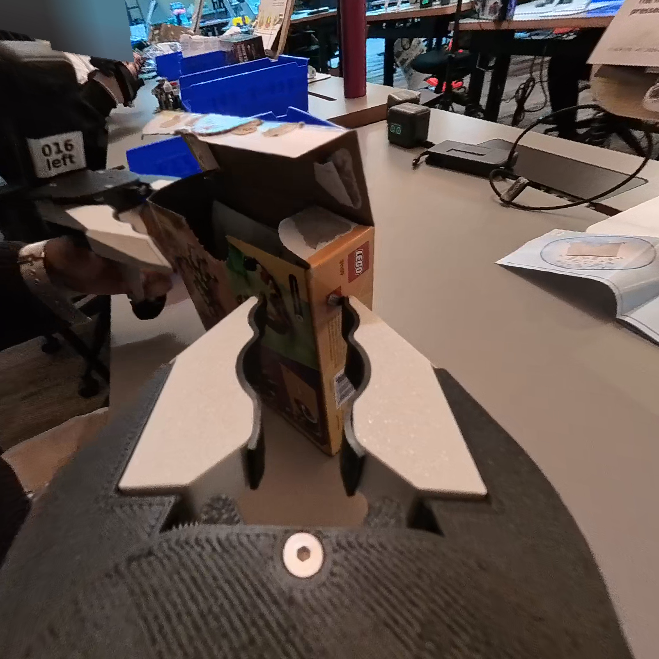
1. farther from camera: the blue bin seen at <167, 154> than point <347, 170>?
Yes.
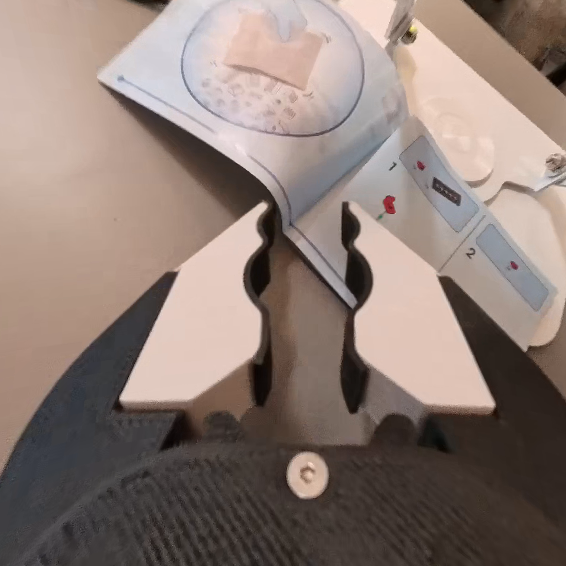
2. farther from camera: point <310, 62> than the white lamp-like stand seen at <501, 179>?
No.
